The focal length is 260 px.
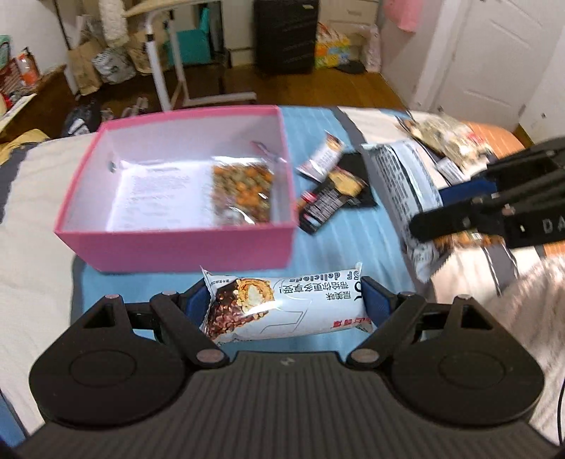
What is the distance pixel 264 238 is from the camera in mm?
268

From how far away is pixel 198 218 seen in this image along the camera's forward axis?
0.369 m

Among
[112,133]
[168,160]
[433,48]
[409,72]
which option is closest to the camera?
[112,133]

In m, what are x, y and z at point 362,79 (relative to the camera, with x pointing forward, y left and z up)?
(1.493, -0.497, 0.892)

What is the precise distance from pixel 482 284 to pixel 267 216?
1.115 feet

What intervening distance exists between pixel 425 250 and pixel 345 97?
4.626 feet

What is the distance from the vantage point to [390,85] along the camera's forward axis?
147.8cm

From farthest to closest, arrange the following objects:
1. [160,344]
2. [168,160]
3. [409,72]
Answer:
1. [409,72]
2. [168,160]
3. [160,344]

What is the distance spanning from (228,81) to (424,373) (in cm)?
163.5

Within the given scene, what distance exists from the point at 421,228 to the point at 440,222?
14 mm

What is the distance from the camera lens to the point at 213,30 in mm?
1238

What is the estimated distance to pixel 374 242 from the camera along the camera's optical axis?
36.0 cm

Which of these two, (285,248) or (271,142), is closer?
(285,248)

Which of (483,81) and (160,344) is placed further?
(483,81)

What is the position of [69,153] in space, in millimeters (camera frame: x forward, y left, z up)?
(457, 512, 153)

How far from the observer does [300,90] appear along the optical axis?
135.8 cm

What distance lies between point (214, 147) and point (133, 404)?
409mm

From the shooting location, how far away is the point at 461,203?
118 mm

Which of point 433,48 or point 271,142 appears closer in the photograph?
point 271,142

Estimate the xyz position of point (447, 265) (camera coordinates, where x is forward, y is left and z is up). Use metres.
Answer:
(0.332, -0.238, -0.070)

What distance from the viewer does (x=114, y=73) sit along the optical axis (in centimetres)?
109.3

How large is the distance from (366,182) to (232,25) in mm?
1454

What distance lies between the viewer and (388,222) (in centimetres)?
37.8
